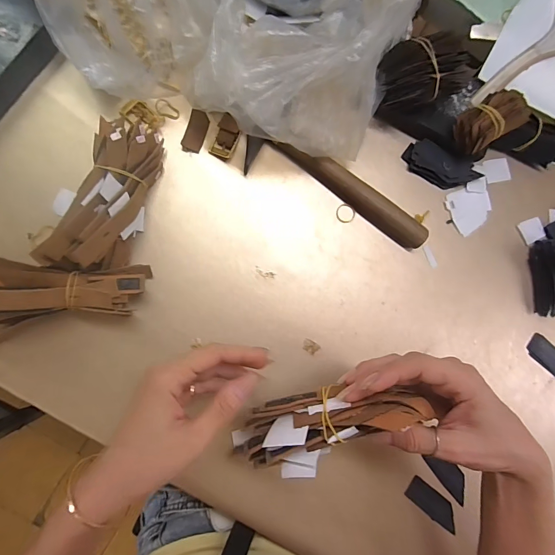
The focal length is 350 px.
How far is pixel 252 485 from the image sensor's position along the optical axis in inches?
12.96

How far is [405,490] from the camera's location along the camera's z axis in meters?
0.346

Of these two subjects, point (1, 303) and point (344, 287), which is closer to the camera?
point (1, 303)

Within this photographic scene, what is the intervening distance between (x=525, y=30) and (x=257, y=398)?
0.476 meters

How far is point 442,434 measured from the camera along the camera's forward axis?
244 mm

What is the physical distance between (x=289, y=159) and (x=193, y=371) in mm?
231

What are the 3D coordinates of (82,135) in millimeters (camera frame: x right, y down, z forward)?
(-186, -136, 334)

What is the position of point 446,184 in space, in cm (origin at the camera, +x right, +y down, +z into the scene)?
(18.1, -9.9, 37.3)

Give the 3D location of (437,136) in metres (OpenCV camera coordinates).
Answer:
(0.170, -0.150, 0.372)

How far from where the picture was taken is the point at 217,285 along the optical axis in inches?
13.40

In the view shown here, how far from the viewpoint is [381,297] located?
1.186 feet

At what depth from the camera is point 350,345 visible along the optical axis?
35.2 cm

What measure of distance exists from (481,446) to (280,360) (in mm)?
173

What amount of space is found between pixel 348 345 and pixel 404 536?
0.192 meters

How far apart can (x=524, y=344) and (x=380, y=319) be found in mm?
167

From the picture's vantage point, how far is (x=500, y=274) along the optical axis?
385 mm

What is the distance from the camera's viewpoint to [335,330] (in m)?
0.351

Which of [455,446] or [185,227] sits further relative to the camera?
[185,227]

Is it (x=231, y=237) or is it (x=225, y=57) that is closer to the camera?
(x=225, y=57)

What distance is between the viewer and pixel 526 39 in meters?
0.377

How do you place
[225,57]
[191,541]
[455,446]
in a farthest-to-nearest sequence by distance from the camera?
[191,541] → [225,57] → [455,446]

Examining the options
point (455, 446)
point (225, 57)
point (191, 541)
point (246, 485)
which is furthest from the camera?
point (191, 541)

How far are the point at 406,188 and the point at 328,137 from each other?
11.4cm
